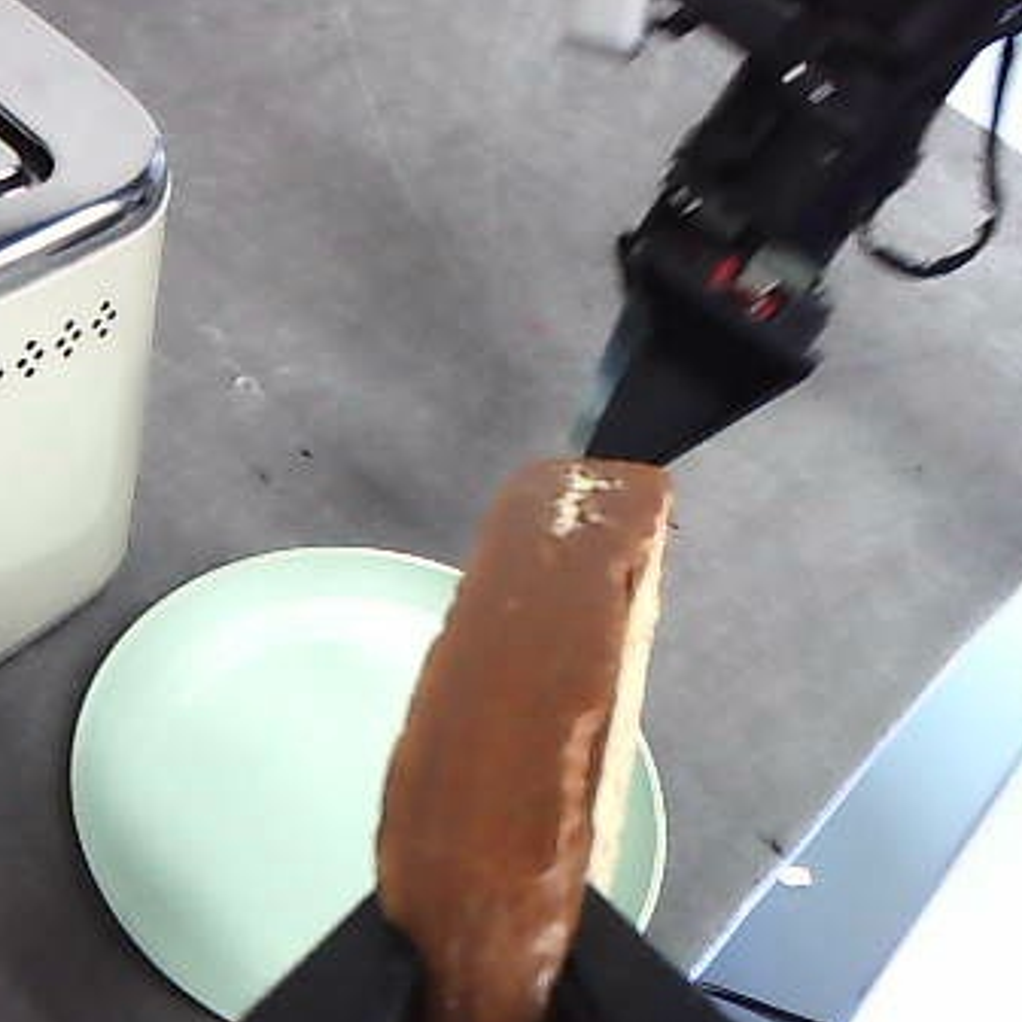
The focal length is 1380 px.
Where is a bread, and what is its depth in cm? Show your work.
Pixel: (515, 749)
Edges: (377, 883), (578, 914)
Span in pixels = sqrt((578 - 377)^2 + (914 - 883)^2) = 203 px
True span: about 1.6 cm
Depth = focal length * true span / span in pixels = 1380 * 1.6 / 203 = 10.9 cm
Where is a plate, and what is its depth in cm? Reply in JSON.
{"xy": [238, 725], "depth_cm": 48.1}
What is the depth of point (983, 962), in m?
0.507
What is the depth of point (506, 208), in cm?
74.5
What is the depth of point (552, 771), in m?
0.101
